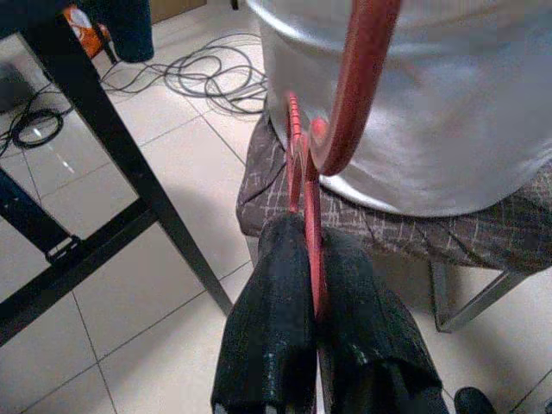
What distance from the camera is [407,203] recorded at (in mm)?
386

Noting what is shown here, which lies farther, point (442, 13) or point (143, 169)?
point (143, 169)

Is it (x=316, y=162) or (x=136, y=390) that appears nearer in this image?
(x=316, y=162)

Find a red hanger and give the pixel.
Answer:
(354, 77)

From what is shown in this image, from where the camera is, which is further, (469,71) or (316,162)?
(469,71)

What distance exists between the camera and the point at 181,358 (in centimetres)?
77.2

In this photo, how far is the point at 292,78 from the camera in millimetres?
371

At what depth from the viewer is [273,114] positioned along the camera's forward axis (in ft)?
1.579

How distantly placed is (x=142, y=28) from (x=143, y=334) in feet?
2.198

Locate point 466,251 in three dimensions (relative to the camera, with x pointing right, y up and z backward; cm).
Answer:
(23.0, -5.3, -42.8)

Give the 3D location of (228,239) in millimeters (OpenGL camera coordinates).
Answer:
(-136, -84, -940)

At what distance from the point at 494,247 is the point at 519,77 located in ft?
0.757

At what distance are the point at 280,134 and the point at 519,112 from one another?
0.279m

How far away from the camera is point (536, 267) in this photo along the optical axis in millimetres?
427

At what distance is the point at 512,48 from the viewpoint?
241 mm

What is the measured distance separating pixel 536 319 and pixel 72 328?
3.453 feet

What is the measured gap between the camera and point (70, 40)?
231 mm

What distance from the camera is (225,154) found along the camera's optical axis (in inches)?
43.34
